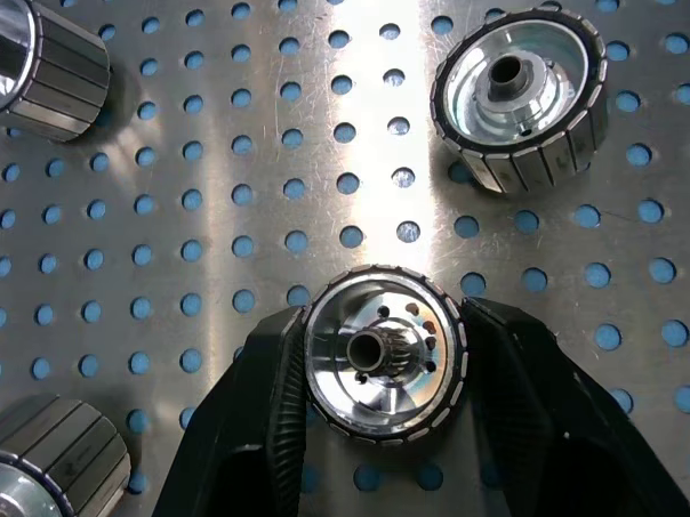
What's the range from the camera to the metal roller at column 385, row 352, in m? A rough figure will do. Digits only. 0.09
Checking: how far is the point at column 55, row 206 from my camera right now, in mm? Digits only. 141
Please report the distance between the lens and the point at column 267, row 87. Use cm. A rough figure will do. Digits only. 13
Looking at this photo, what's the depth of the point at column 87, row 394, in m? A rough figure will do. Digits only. 0.13
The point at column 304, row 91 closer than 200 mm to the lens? yes
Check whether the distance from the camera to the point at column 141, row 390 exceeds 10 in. no
